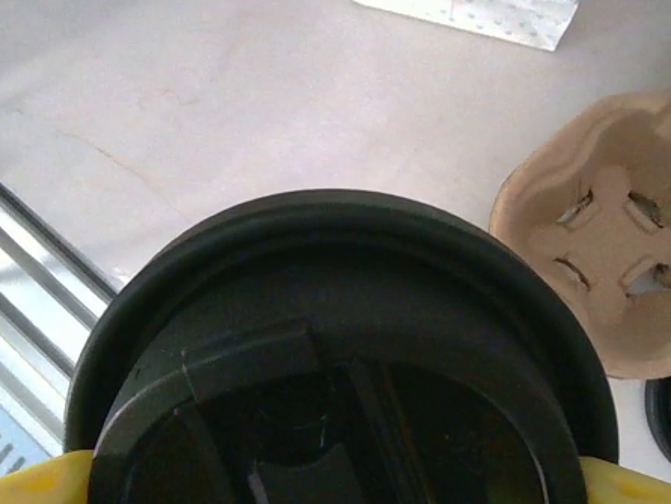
### The coffee at 341,429 — depth?
Approximately 7.7 cm.

### The point at 213,349 — depth?
Approximately 7.2 cm.

### The point at 329,322 — depth?
Approximately 7.2 cm.

### The point at 406,59 — depth?
Approximately 32.0 cm.

